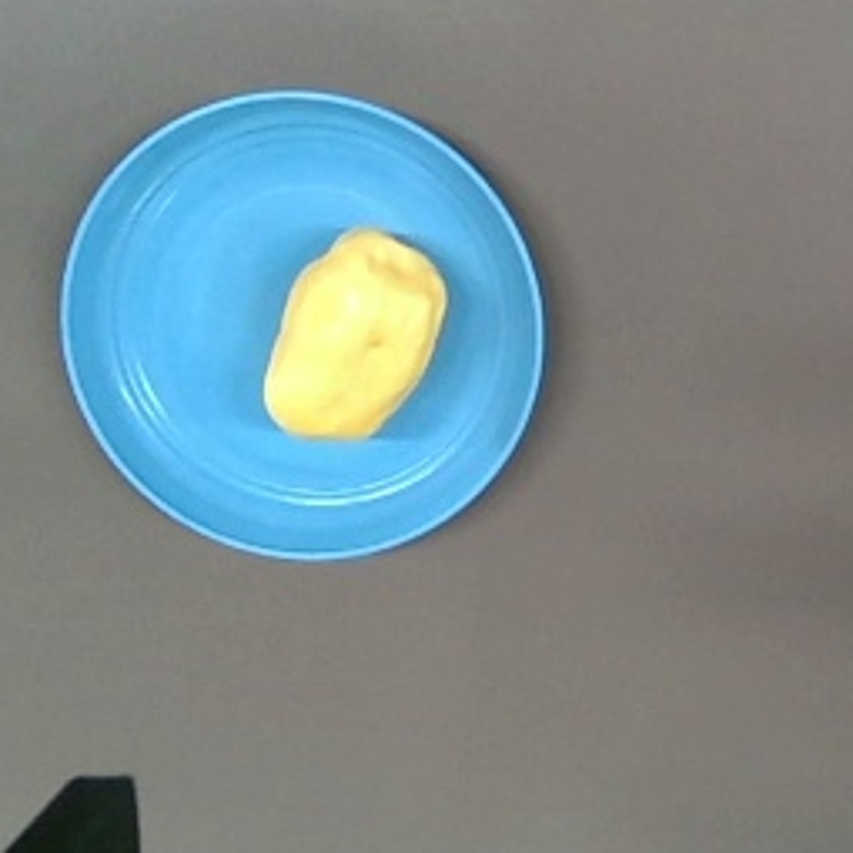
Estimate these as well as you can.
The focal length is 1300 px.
Hey, how wide's the potato at (356, 339)? Report lengths in millimetres.
60

How far into the scene is the plate at (175, 366), counting from the camera? Report lengths in millimetres.
554

